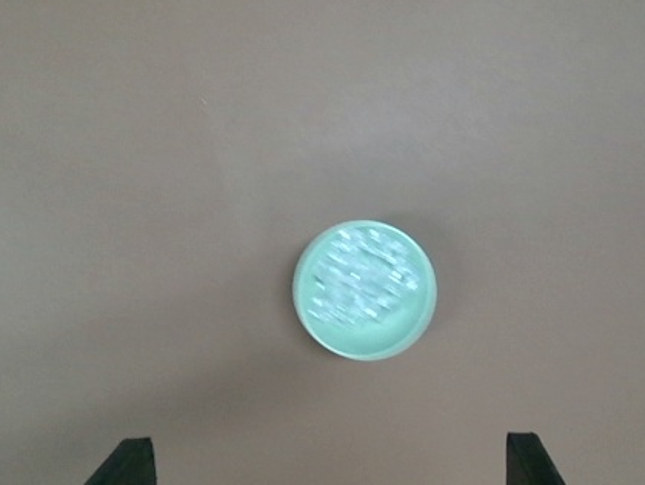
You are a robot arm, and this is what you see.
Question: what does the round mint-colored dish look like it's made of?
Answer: Probably plastic or ceramic

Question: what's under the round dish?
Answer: A plain brownish-grey surface

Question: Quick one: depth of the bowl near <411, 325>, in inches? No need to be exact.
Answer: Approx. 23 in.

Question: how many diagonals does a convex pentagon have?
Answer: A convex pentagon has five diagonals.

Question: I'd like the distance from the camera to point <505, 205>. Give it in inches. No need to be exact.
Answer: Approx. 24 in.

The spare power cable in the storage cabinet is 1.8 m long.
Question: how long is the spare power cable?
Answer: The spare power cable is 1.8 m long.

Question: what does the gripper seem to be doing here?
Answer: It seems to be hovering open above a dish of clear, shiny pieces, maybe to pick something up.

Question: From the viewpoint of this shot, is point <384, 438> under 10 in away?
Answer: No.

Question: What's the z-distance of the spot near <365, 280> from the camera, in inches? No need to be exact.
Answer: Approx. 24 in.

